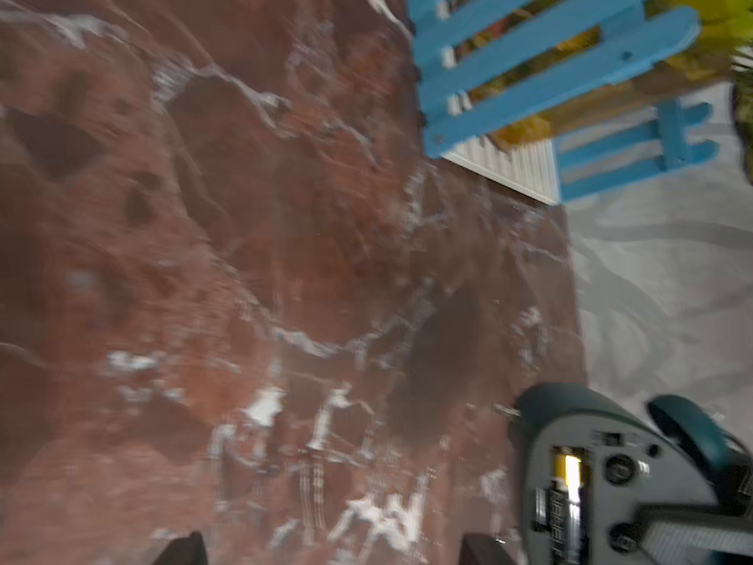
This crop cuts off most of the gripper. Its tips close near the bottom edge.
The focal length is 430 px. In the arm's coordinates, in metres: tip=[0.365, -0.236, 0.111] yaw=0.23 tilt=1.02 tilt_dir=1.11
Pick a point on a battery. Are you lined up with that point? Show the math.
Battery: at (562, 517)
Going straight down, the gripper lands at: (141, 504)
Gap right in the image ≈ 0.148 m
Gap up in the image ≈ -0.010 m
Image right, in the arm's axes = (cos(yaw), sin(yaw)) = (cos(0.23), sin(0.23)) = (0.974, 0.228)
Image up, in the arm's axes = (-sin(yaw), cos(yaw)) = (-0.228, 0.974)
Move = gap right * image right + gap up * image up = 0.148 * (0.974, 0.228) + (-0.010) * (-0.228, 0.974) = (0.146, 0.024) m
New position = tip + move = (0.365, -0.236) + (0.146, 0.024) = (0.511, -0.212) m
Distance to move = sqrt(0.146^2 + 0.024^2) = 0.148 m
Lined up (within 0.02 m)? 0.148 >= 0.02, so no
